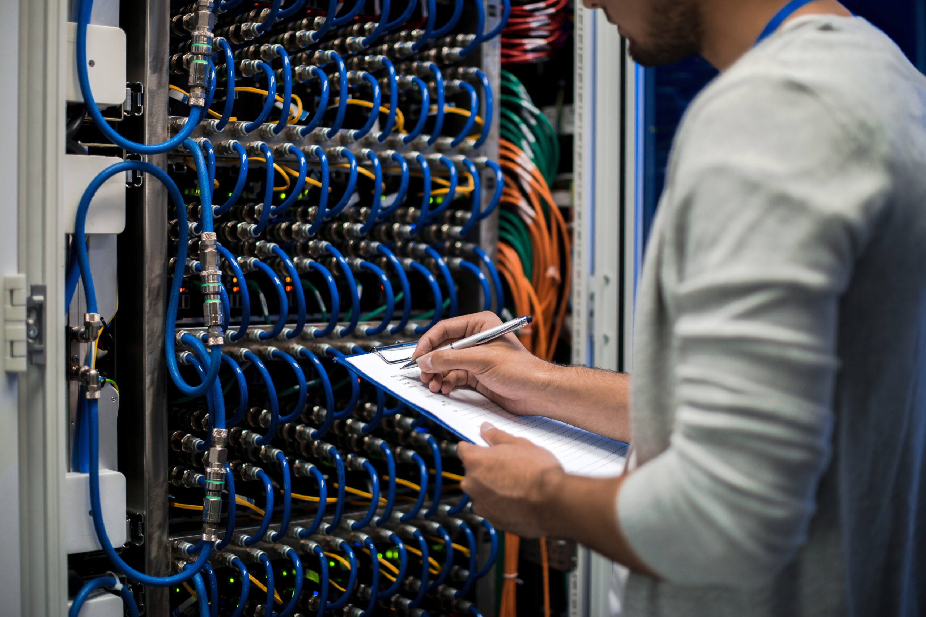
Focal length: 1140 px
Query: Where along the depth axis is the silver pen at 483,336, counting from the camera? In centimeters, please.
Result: 113.0 centimeters
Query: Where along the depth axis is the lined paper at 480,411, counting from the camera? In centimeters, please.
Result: 105.5 centimeters
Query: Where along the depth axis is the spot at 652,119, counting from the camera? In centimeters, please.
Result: 146.3 centimeters
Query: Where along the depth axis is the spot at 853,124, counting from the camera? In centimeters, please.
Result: 72.6 centimeters
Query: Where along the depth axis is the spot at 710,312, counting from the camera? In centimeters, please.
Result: 72.1 centimeters
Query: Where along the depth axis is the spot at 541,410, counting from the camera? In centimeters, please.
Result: 111.1 centimeters
